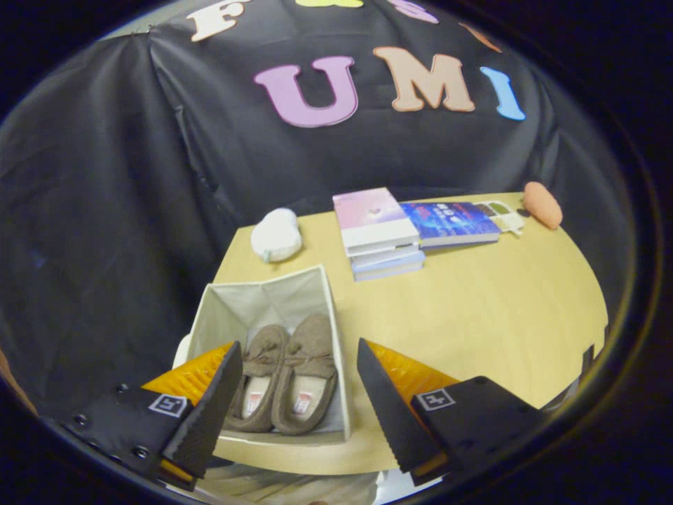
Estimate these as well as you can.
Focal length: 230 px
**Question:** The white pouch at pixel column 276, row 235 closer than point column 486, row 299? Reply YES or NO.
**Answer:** NO

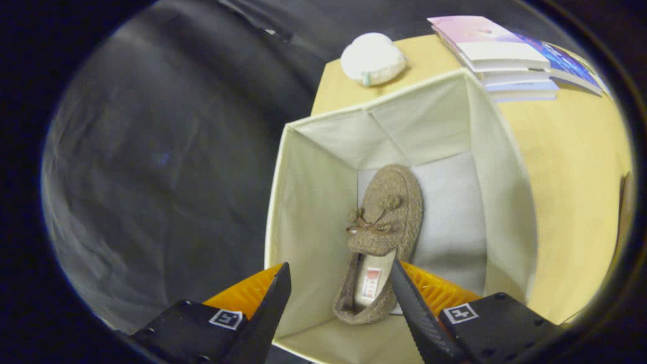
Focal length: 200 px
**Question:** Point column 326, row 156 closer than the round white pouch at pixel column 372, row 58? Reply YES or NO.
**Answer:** YES

